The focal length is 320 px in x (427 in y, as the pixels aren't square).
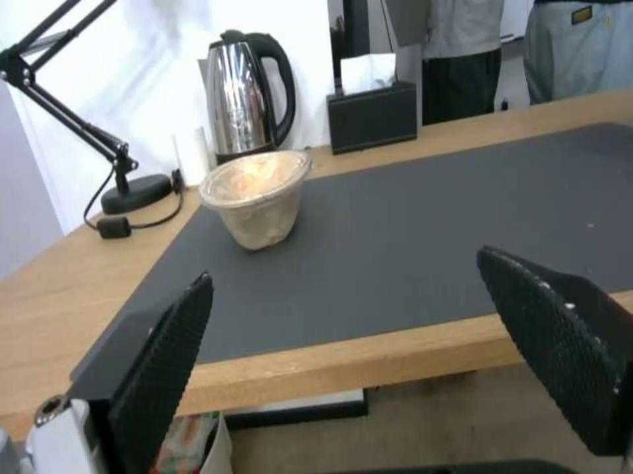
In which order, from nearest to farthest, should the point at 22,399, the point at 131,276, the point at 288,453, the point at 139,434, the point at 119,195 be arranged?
the point at 139,434
the point at 22,399
the point at 131,276
the point at 119,195
the point at 288,453

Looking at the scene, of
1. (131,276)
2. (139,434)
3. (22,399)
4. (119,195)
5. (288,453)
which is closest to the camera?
(139,434)

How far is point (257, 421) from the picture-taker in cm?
122.8

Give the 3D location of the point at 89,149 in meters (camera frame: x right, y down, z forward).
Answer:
(-0.600, -0.195, 0.841)

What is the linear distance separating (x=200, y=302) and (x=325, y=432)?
116.4cm

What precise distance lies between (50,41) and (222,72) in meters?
0.30

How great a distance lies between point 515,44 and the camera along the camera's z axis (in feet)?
7.02

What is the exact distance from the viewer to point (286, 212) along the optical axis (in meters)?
0.37

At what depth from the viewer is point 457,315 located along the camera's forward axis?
0.791 feet

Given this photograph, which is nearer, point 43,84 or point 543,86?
point 43,84

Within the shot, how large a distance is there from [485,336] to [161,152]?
0.85 meters

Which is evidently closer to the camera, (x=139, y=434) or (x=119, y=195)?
(x=139, y=434)

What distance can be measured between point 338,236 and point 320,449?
2.969ft

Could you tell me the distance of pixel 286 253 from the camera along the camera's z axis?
373mm

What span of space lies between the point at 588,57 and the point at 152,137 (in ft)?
4.35

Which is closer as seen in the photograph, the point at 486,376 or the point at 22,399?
the point at 22,399

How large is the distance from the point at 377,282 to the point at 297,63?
616 mm

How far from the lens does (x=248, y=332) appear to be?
0.881 ft

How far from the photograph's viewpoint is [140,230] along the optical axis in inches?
21.07

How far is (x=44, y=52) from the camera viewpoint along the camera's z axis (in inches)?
22.67

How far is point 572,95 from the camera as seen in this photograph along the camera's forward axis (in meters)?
1.06

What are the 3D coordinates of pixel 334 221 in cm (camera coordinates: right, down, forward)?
(2.4, -2.4, 42.1)

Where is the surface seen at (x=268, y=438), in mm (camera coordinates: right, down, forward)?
(-175, 523, 1173)
